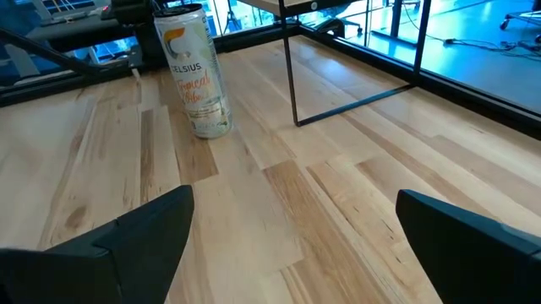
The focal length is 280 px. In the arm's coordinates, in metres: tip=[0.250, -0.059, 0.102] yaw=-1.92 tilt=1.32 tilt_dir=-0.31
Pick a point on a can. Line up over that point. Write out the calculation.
Can: at (181, 24)
Where the gripper would land: below the image
Error right in the image: about -0.103 m
Error up in the image: about 0.227 m
Image right, in the arm's axes = (cos(yaw), sin(yaw)) = (cos(-1.92), sin(-1.92)) = (-0.342, -0.940)
Image up, in the arm's axes = (-sin(yaw), cos(yaw)) = (0.940, -0.342)
Move = error right * image right + error up * image up = -0.103 * (-0.342, -0.940) + 0.227 * (0.940, -0.342) = (0.249, 0.019) m
Goal = tip + move = (0.250, -0.059) + (0.249, 0.019) = (0.499, -0.040) m
Distance to move = sqrt(0.249^2 + 0.019^2) = 0.250 m
Lined up before moving (within 0.02 m)? 0.250 >= 0.02, so no
